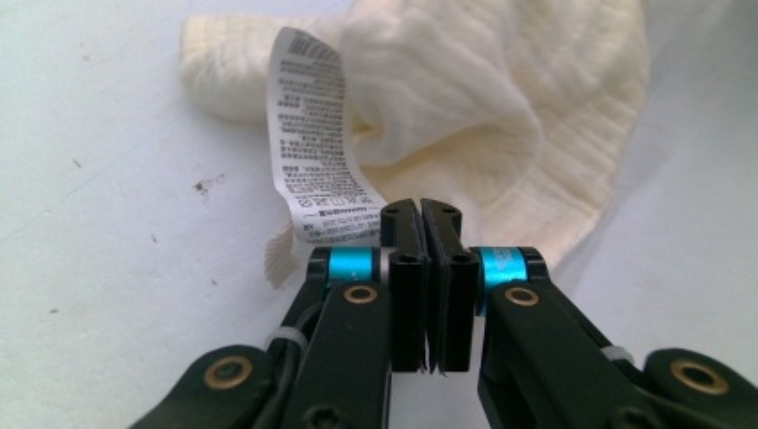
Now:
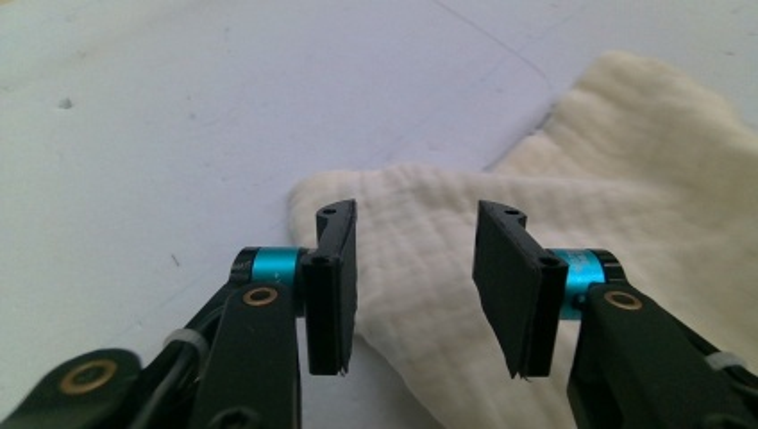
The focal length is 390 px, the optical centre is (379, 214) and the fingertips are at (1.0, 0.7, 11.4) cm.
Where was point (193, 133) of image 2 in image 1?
[88, 71]
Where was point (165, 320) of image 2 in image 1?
[72, 207]
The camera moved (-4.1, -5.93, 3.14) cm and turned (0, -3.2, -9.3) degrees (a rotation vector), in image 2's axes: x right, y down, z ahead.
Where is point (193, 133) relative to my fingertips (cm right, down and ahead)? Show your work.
Match in image 1: (88, 71)
Lens distortion: small
Corrected for the turn = (88, 71) rotated by (0, 3.2, 9.3) degrees = (146, 35)
Parallax in y = 35 - 133 = -98 px
Pixels from centre = 35 - 214 = -179 px
Depth = (focal length × move down - pixels from centre × move ahead) / parallax = (390 × (-5.93) - (-179) × 3.14) / (-98) = (-2312.7 - (-562.06)) / (-98) = -1750.64 / (-98) = 17.9 cm
Right of the camera = (x - centre x) × depth / focal length = (193 - 379) × 17.9 / 390 = -8.5 cm
Down from the camera = (y - centre y) × depth / focal length = (133 - 214) × 17.9 / 390 = -3.7 cm
From the fingertips = (right, down, depth) - fingertips = (-8.5, -3.7, 17.9) - (1.0, 0.7, 11.4) = (-9.5, -4.4, 6.5) cm
Between the fingers? no
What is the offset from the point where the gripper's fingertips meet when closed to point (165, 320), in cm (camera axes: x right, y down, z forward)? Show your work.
Match in image 1: (72, 207)
Lens distortion: small
Corrected for the turn = (72, 207) rotated by (0, 3.2, 9.3) degrees = (111, 161)
Parallax in y = 161 - 320 = -159 px
Pixels from centre = 161 - 214 = -53 px
Depth = (focal length × move down - pixels from centre × move ahead) / parallax = (390 × (-5.93) - (-53) × 3.14) / (-159) = (-2312.7 - (-166.42)) / (-159) = -2146.28 / (-159) = 13.5 cm
Right of the camera = (x - centre x) × depth / focal length = (165 - 379) × 13.5 / 390 = -7.4 cm
Down from the camera = (y - centre y) × depth / focal length = (320 - 214) × 13.5 / 390 = 3.7 cm
From the fingertips = (right, down, depth) - fingertips = (-7.4, 3.7, 13.5) - (1.0, 0.7, 11.4) = (-8.4, 3.0, 2.1) cm
Between the fingers? no
